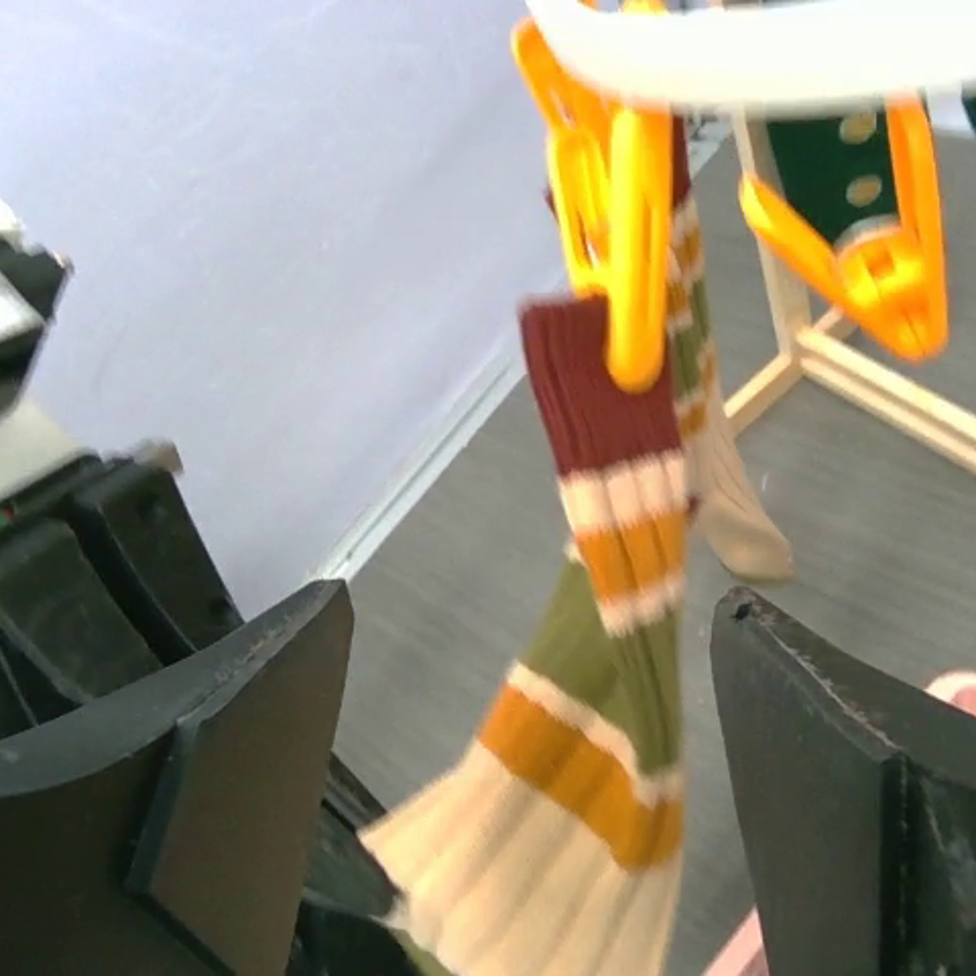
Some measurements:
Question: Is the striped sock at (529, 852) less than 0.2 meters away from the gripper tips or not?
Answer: yes

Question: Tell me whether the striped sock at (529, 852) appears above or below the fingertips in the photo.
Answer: below

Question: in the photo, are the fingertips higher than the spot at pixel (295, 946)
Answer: yes

